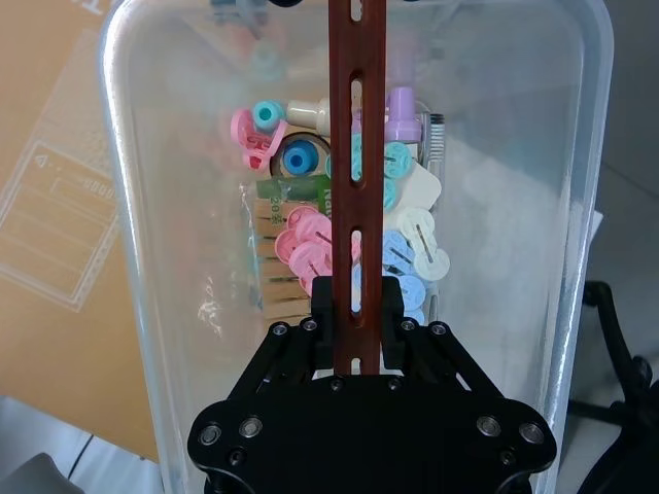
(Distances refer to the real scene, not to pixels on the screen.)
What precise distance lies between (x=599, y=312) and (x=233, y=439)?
1.10m

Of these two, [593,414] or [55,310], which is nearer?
[55,310]

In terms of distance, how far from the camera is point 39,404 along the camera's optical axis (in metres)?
0.50

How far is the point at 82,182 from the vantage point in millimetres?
501

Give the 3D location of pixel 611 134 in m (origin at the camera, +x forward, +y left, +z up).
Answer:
(1.019, -0.723, 0.290)

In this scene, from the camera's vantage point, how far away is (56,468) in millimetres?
524

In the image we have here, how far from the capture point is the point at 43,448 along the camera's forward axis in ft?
2.04

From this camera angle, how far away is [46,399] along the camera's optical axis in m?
0.50

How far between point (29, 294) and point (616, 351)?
113.9 cm

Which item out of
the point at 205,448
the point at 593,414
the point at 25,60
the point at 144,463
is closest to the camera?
the point at 205,448

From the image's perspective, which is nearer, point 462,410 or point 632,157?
point 462,410

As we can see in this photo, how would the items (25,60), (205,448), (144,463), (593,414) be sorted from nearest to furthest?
(205,448) < (25,60) < (144,463) < (593,414)

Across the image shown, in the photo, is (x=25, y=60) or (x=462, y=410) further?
(x=25, y=60)

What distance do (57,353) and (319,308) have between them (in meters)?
0.49

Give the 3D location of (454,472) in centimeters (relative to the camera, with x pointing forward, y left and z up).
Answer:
(9.7, -3.1, -5.5)

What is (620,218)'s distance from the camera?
104.8cm

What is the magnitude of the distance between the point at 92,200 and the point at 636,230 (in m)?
1.24

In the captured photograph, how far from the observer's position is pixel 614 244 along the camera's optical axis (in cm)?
106.0

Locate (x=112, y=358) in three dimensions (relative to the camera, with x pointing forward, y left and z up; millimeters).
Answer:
(508, 272, -140)

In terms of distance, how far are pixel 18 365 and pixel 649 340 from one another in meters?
1.41

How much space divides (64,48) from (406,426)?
0.60 m

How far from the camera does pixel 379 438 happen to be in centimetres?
10.6

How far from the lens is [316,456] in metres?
0.10
